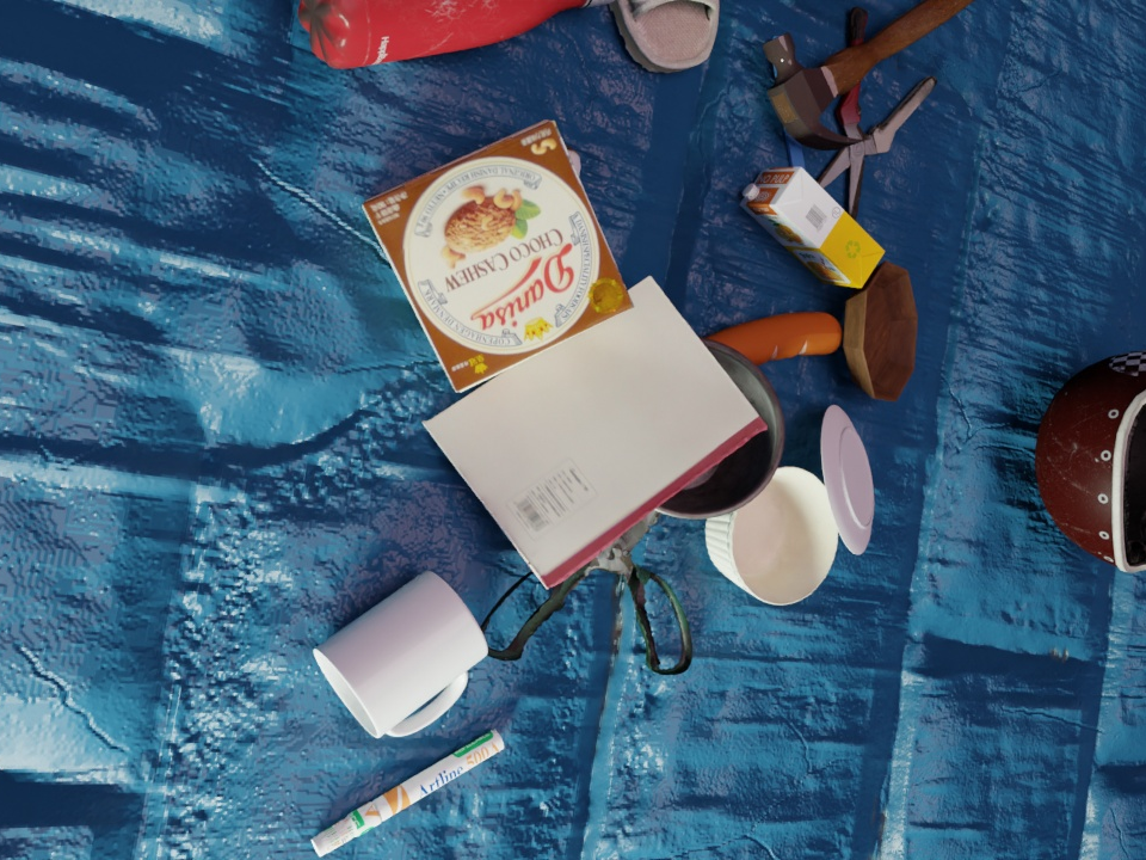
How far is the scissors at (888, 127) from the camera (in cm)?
102.3
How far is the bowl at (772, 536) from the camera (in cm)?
93.3
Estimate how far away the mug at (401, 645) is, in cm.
76.1
